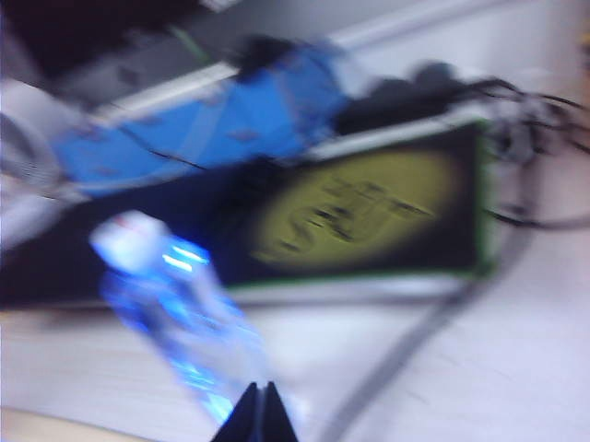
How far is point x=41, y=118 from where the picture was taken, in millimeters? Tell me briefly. In camera coordinates, point x=41, y=118 has a depth of 804 millimeters.
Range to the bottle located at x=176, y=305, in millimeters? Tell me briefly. The bottle located at x=176, y=305 appears at a camera distance of 234 millimeters.
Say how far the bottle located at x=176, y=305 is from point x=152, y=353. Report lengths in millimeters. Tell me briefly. Measured point to point, the bottle located at x=176, y=305 and point x=152, y=353 are 232 millimeters apart.
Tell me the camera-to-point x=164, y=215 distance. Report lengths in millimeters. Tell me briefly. The depth of point x=164, y=215 is 506 millimeters.
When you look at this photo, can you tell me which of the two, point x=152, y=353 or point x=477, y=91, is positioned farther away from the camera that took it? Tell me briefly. When point x=152, y=353 and point x=477, y=91 are compared by camera distance, the farther is point x=477, y=91.
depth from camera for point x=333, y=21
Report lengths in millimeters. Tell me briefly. Point x=333, y=21 lies at roughly 672 millimeters from the camera.
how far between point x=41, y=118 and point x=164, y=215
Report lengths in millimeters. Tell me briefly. The distance of point x=41, y=118 from point x=164, y=215 is about 485 millimeters.
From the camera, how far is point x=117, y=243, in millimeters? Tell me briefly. Point x=117, y=243 lies at roughly 216 millimeters from the camera.
